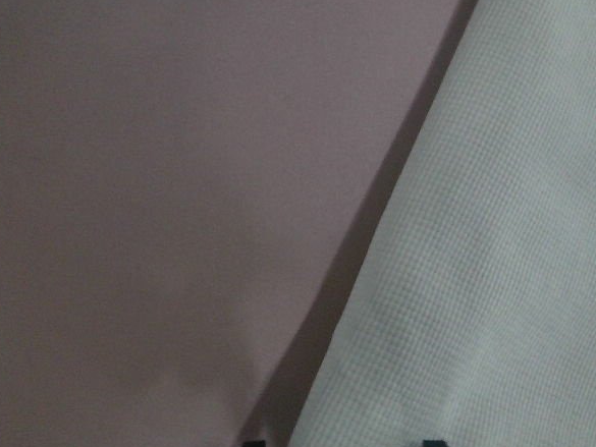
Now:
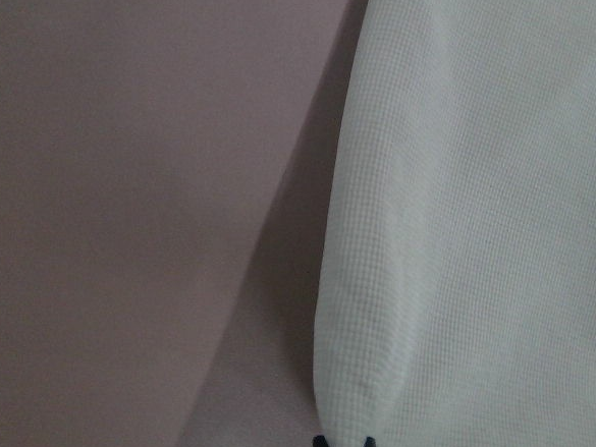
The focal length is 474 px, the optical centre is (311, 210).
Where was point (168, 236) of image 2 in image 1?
[226, 266]
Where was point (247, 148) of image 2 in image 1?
[324, 174]
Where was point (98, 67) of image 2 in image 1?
[171, 68]
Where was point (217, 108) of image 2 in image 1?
[296, 126]
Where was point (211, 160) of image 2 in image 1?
[283, 184]
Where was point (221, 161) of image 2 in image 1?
[294, 186]
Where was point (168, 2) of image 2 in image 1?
[255, 5]
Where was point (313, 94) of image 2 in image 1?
[403, 121]
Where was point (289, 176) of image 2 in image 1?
[368, 211]
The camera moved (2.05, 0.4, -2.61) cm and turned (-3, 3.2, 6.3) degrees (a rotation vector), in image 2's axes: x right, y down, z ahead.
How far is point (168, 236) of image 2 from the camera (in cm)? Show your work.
In image 1: (226, 266)
Lens distortion: small
Corrected for the turn = (226, 266) rotated by (3, -3.2, -6.3) degrees = (204, 252)
Parallax in x = 204 - 168 = 36 px
Pixels from centre = 204 - 311 = -107 px
Depth = (focal length * move right - pixels from centre * move ahead) / parallax = (474 * 2.05 - (-107) * (-2.61)) / 36 = (971.7 - 279.27) / 36 = 692.43 / 36 = 19.2 cm
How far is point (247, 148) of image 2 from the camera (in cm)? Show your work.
In image 1: (324, 174)
Lens distortion: small
Corrected for the turn = (324, 174) rotated by (3, -3.2, -6.3) degrees = (292, 149)
Parallax in x = 292 - 247 = 45 px
Pixels from centre = 292 - 311 = -19 px
Depth = (focal length * move right - pixels from centre * move ahead) / parallax = (474 * 2.05 - (-19) * (-2.61)) / 45 = (971.7 - 49.59) / 45 = 922.11 / 45 = 20.5 cm
